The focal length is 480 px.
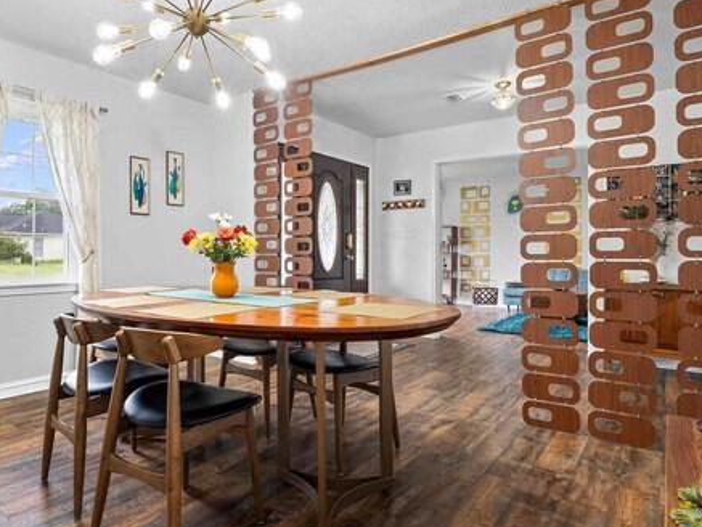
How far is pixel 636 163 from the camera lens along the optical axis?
9.03ft

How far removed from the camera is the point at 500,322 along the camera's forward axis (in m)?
7.10

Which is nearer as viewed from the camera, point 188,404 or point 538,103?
point 188,404

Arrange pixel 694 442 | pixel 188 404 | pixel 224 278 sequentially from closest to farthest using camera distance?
pixel 694 442 → pixel 188 404 → pixel 224 278

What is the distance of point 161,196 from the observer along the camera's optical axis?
4.29 m

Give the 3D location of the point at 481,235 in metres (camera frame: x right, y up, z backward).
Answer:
(2.62, 0.59, -10.17)

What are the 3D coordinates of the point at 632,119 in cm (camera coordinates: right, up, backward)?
(151, 79, -275)

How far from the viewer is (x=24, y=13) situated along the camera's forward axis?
2.85 metres

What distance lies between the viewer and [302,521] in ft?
6.19

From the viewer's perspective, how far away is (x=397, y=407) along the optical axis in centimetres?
334

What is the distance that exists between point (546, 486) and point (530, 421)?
807mm

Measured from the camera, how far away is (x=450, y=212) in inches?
412

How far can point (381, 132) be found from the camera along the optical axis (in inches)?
254

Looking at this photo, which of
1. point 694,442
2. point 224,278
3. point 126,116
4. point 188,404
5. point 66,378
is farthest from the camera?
point 126,116

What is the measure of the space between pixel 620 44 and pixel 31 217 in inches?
162

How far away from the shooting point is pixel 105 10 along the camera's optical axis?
2862 mm

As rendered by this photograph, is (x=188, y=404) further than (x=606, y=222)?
No

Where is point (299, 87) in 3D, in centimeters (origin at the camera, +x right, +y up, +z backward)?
(-48, 159, -426)

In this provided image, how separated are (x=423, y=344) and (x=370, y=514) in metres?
3.62

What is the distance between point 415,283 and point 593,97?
4066 mm

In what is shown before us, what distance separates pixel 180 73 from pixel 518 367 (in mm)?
3941

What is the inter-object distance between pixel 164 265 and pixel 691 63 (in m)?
4.04

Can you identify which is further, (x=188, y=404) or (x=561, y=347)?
(x=561, y=347)
